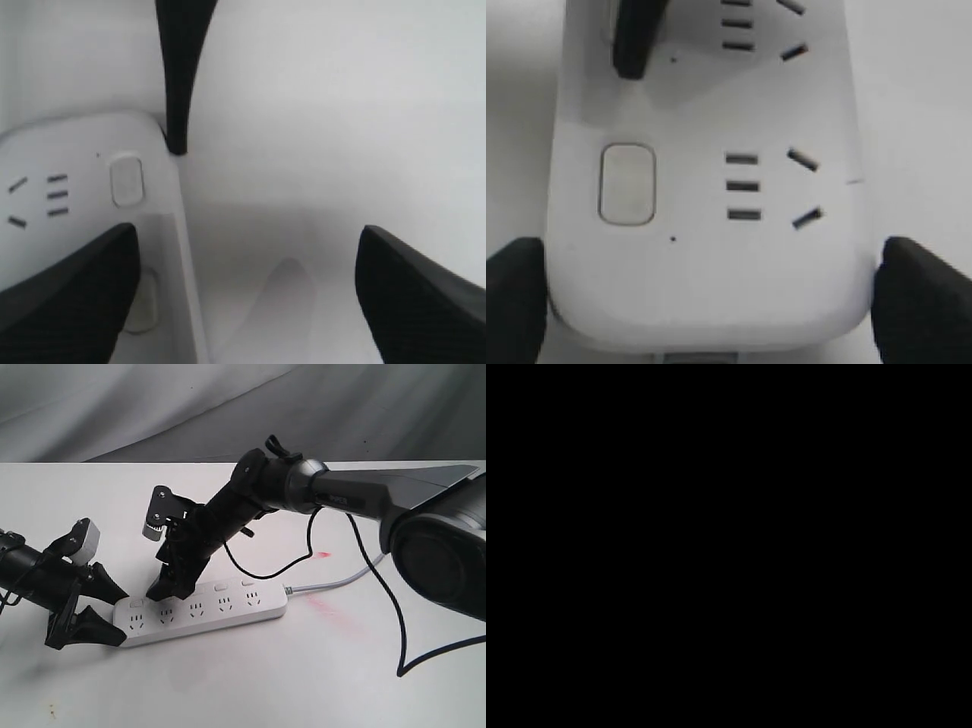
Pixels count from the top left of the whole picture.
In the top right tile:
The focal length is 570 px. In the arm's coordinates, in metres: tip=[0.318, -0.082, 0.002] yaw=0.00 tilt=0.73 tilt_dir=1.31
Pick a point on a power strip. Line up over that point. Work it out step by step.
Power strip: at (700, 269)
Where the gripper would land: (717, 302)
Gap right in the picture ≈ -0.005 m
Gap up in the picture ≈ 0.006 m
Picture right, in the arm's axes = (cos(yaw), sin(yaw)) = (cos(0.00), sin(0.00)) = (1.000, 0.000)
Picture up, in the arm's axes = (-sin(yaw), cos(yaw)) = (0.000, 1.000)
Move = gap right * picture right + gap up * picture up = -0.005 * (1.000, 0.000) + 0.006 * (0.000, 1.000) = (-0.005, 0.006) m
New position = tip + move = (0.318, -0.082) + (-0.005, 0.006) = (0.313, -0.076) m
Distance to move = sqrt((-0.005)^2 + 0.006^2) = 0.008 m
Lined up already (within 0.02 m)? 0.008 < 0.02, so yes
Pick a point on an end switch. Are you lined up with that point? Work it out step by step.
End switch: at (627, 185)
Where the gripper would land: (717, 302)
Gap right in the picture ≈ -0.021 m
Gap up in the picture ≈ 0.022 m
Picture right, in the arm's axes = (cos(yaw), sin(yaw)) = (cos(0.00), sin(0.00)) = (1.000, 0.000)
Picture up, in the arm's axes = (-sin(yaw), cos(yaw)) = (0.000, 1.000)
Move = gap right * picture right + gap up * picture up = -0.021 * (1.000, 0.000) + 0.022 * (0.000, 1.000) = (-0.021, 0.022) m
New position = tip + move = (0.318, -0.082) + (-0.021, 0.022) = (0.297, -0.060) m
Distance to move = sqrt((-0.021)^2 + 0.022^2) = 0.030 m
Lined up (within 0.02 m)? 0.030 >= 0.02, so no
